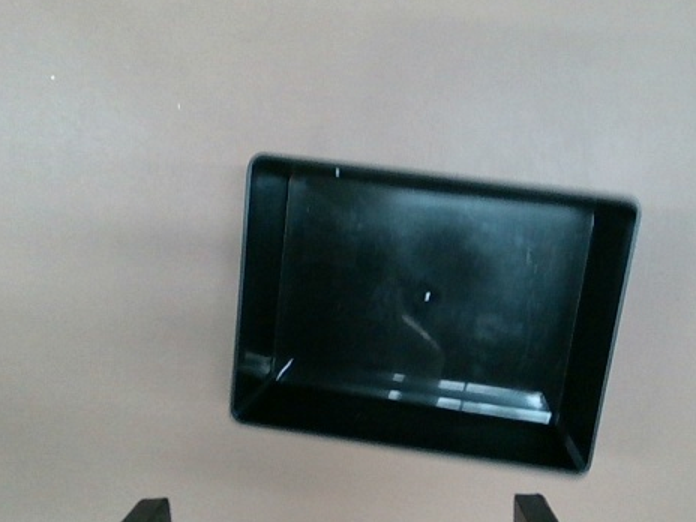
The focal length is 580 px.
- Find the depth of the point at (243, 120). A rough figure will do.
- 596 millimeters or so.
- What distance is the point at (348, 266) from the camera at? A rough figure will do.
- I'd say 591 millimeters.
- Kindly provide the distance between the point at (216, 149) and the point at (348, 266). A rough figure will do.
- It's about 179 millimeters.
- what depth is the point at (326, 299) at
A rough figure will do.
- Somewhere near 598 millimeters.
